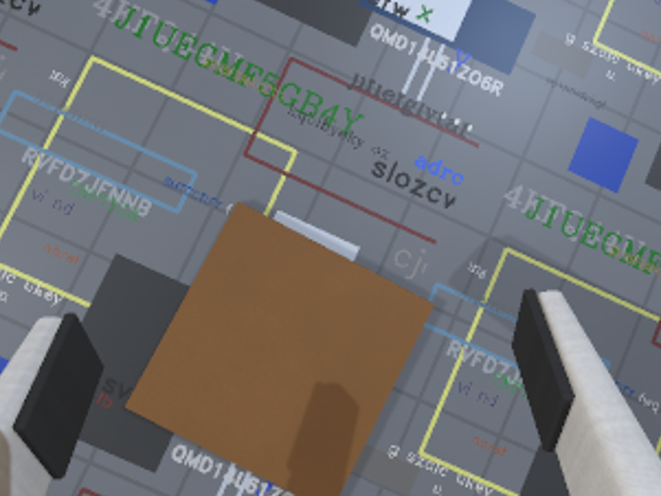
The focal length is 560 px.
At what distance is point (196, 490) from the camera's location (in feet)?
0.61

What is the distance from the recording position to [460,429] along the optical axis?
187mm

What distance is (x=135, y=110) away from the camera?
18.0cm

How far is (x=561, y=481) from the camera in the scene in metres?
0.19

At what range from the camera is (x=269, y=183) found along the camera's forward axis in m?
0.18
